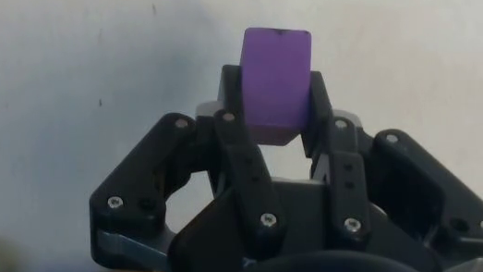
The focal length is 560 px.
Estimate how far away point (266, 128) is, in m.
0.20
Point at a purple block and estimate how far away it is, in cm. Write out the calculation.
Pixel: (274, 55)
Edges: (273, 143), (276, 29)
Size in pixels = sqrt((276 - 273)^2 + (143 - 29)^2) = 114 px
True size ≈ 4.2 cm
Depth = focal length * true size / size in pixels = 560 * 4.2 / 114 = 20.6 cm
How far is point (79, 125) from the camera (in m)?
0.36
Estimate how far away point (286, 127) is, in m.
0.20
